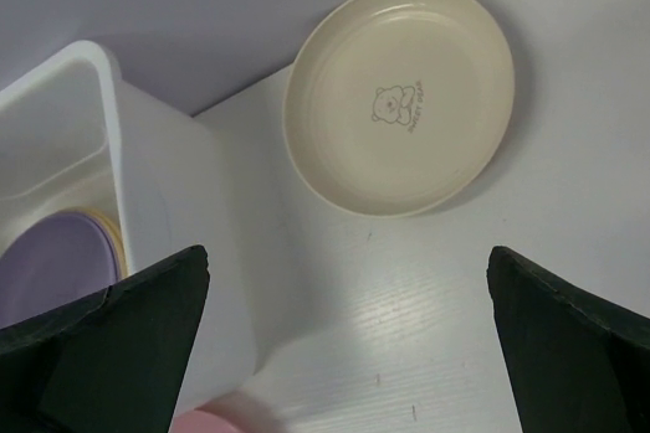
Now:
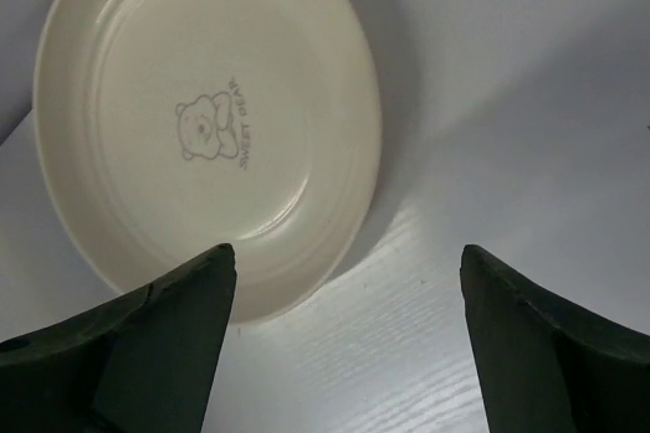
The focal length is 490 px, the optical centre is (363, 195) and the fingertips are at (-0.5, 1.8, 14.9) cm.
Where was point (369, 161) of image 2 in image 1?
[494, 138]
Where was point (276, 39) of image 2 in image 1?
[454, 64]
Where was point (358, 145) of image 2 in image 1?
[489, 130]
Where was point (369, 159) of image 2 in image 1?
[495, 137]
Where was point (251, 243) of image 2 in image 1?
[397, 178]
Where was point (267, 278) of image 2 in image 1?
[404, 200]
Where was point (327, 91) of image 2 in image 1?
[478, 98]
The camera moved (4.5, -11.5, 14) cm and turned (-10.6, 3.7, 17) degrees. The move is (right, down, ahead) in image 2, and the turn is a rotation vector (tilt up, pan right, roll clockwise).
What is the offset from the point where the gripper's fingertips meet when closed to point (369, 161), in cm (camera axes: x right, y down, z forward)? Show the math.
Same point in image 1: (494, 138)
Lens distortion: small
Corrected for the turn = (494, 138) rotated by (10.6, -3.7, -17) degrees = (430, 13)
Shift in y = 13 - 161 = -148 px
Pixels from centre = 13 - 195 = -182 px
Depth = (focal length × move down - pixels from centre × move ahead) / shift = (490 × (-11.5) - (-182) × 14) / (-148) = (-5635 - (-2548)) / (-148) = -3087 / (-148) = 20.9 cm
Right of the camera = (x - centre x) × depth / focal length = (369 - 363) × 20.9 / 490 = 0.3 cm
Down from the camera = (y - centre y) × depth / focal length = (161 - 195) × 20.9 / 490 = -1.5 cm
From the fingertips = (right, down, depth) - fingertips = (0.3, -1.5, 20.9) - (-0.5, 1.8, 14.9) = (0.8, -3.3, 6.0) cm
Between the fingers? no
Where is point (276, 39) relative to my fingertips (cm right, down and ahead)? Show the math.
Same point in image 1: (454, 64)
Lens distortion: small
Corrected for the turn = (454, 64) rotated by (10.6, -3.7, -17) degrees = (369, -55)
Shift in y = -55 - 39 = -94 px
Pixels from centre = -55 - 195 = -250 px
Depth = (focal length × move down - pixels from centre × move ahead) / shift = (490 × (-11.5) - (-250) × 14) / (-94) = (-5635 - (-3500)) / (-94) = -2135 / (-94) = 22.7 cm
Right of the camera = (x - centre x) × depth / focal length = (276 - 363) × 22.7 / 490 = -4.0 cm
Down from the camera = (y - centre y) × depth / focal length = (39 - 195) × 22.7 / 490 = -7.2 cm
From the fingertips = (right, down, depth) - fingertips = (-4.0, -7.2, 22.7) - (-0.5, 1.8, 14.9) = (-3.5, -9.0, 7.8) cm
Between the fingers? no
